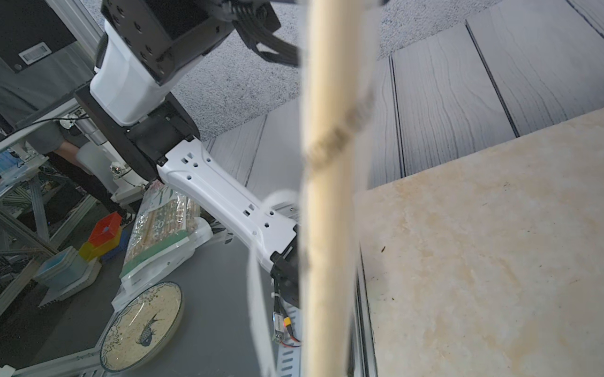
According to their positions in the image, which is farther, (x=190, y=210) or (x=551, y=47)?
(x=190, y=210)

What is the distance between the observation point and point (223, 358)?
1.627 ft

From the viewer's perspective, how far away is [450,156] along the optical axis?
25.51 inches

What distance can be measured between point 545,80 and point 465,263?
36.7cm

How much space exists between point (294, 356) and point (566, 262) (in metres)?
0.377

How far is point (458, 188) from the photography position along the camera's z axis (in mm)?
537

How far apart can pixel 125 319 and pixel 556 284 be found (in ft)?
2.377

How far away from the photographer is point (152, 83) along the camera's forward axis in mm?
298

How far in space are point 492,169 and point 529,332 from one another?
0.911ft

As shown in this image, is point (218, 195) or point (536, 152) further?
point (536, 152)

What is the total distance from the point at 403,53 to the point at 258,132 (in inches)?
12.10

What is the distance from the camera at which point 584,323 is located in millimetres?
319

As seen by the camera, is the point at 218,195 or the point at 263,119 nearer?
the point at 218,195

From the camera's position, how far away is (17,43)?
24.08 inches

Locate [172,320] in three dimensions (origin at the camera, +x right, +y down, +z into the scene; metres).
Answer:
(-0.236, 0.229, 0.588)

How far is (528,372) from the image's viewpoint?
1.022 ft

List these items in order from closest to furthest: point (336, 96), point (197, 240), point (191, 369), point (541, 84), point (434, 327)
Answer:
point (336, 96), point (434, 327), point (191, 369), point (541, 84), point (197, 240)

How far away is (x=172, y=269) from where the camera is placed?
0.707 metres

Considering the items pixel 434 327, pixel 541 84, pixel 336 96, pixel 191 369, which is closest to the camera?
pixel 336 96

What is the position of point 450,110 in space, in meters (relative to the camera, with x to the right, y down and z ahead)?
(0.286, -0.137, 0.593)

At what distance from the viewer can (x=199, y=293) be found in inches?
24.84

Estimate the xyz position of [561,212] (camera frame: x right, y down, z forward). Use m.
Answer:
(0.367, 0.032, 0.420)

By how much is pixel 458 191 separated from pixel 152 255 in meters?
0.616
